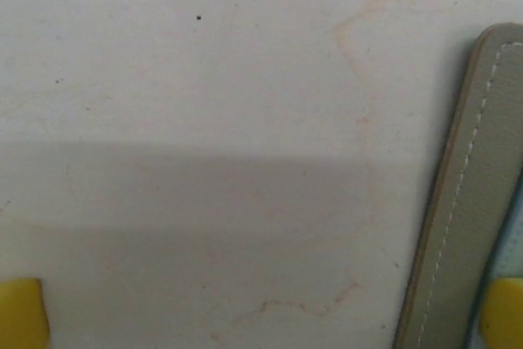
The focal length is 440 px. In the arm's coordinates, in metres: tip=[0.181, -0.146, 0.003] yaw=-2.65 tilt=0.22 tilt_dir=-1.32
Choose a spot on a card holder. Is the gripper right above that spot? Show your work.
Card holder: pixel (464, 202)
Where the gripper would land: (271, 297)
Gap right in the image ≈ 0.036 m
Gap up in the image ≈ 0.024 m
Image right, in the arm's axes = (cos(yaw), sin(yaw)) = (cos(-2.65), sin(-2.65)) = (-0.882, -0.472)
Image up, in the arm's axes = (-sin(yaw), cos(yaw)) = (0.472, -0.882)
Move = gap right · image right + gap up · image up = 0.036 · (-0.882, -0.472) + 0.024 · (0.472, -0.882) = (-0.020, -0.038) m
Goal = tip + move = (0.181, -0.146) + (-0.020, -0.038) = (0.161, -0.184) m
Length of the move = √((-0.020)² + (-0.038)²) = 0.043 m
Lined up (within 0.02 m)? 0.043 ≥ 0.02, so no
